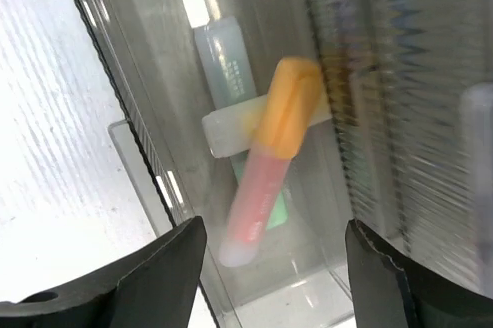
Question: Set the gripper width for the orange-capped pink highlighter: how wide is it, in cm? Number only.
Answer: 2.1

